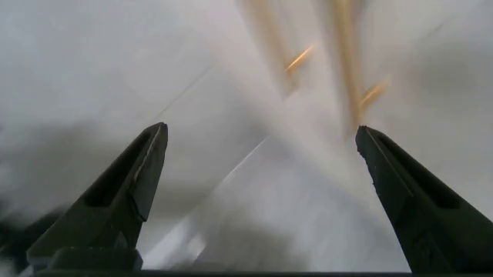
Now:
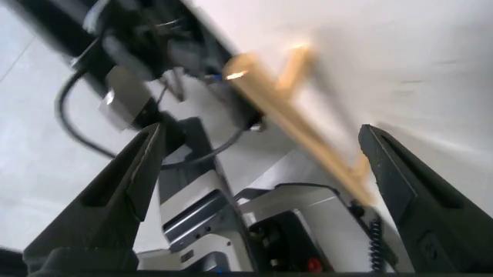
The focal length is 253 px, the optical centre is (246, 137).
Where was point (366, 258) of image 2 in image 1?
out of view
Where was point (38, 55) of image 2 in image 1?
out of view
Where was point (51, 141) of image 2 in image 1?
out of view
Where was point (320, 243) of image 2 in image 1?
out of view
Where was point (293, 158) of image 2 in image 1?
[189, 218]
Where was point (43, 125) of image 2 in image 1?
out of view
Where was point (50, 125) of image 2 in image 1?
out of view
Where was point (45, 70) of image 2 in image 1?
out of view
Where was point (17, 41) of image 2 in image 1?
out of view
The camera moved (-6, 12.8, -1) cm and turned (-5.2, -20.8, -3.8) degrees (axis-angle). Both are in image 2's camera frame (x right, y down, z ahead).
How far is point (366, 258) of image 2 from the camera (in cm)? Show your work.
Match in image 1: out of view, so can't triangulate
Depth ≈ 64.9 cm
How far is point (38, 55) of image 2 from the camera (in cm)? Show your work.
Match in image 1: out of view, so can't triangulate
Depth ≈ 55.6 cm
